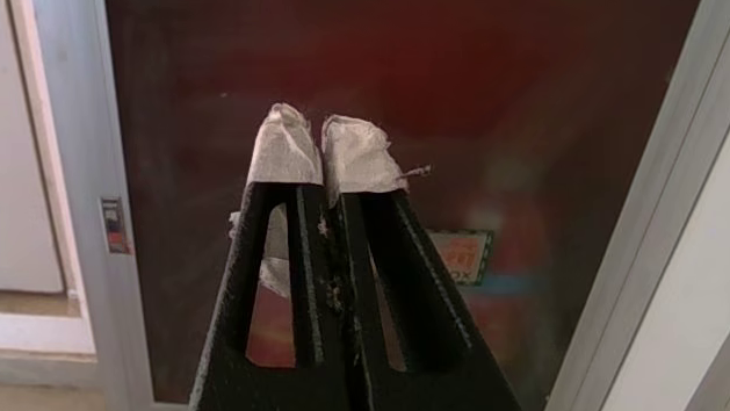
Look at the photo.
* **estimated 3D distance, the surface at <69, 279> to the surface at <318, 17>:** 77.2 cm
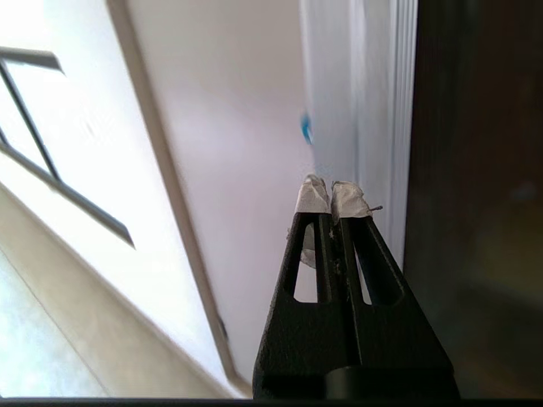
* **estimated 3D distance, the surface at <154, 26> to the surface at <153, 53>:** 5.5 cm
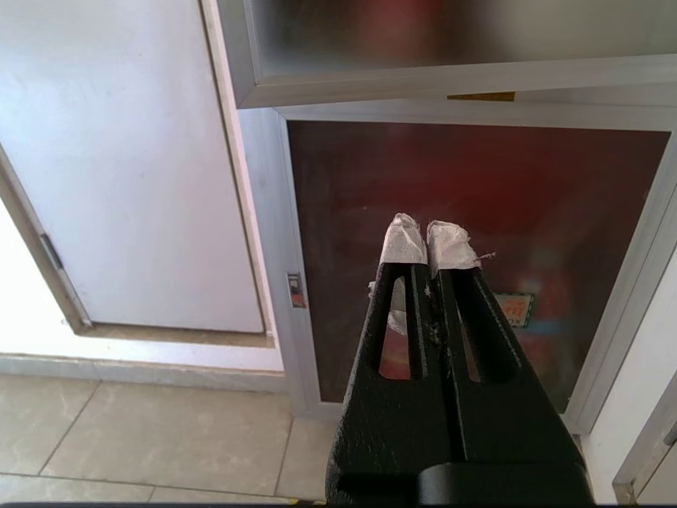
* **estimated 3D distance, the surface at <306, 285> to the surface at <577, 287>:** 49.7 cm
